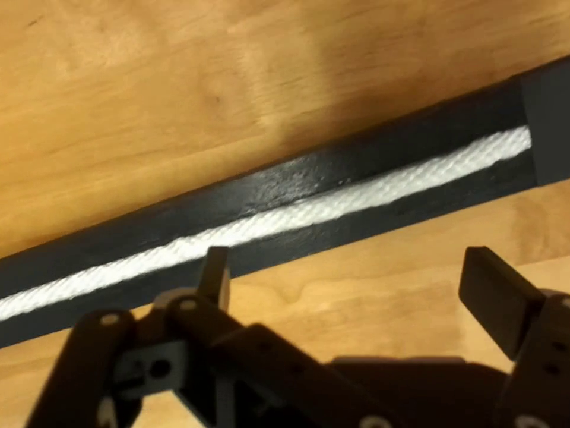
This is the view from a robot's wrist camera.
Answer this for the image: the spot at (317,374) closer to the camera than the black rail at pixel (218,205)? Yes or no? yes
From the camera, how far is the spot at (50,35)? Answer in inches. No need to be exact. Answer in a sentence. The spot at (50,35) sits 12 in from the camera.
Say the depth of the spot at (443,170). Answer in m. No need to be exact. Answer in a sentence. Looking through the camera, the spot at (443,170) is about 0.27 m away.
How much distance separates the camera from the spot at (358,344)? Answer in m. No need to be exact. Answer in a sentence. The distance from the camera to the spot at (358,344) is 0.39 m.
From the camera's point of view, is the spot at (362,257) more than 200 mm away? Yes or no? yes
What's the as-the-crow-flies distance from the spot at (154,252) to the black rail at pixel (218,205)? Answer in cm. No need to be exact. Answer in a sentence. The black rail at pixel (218,205) lies at a distance from the spot at (154,252) of about 6 cm.
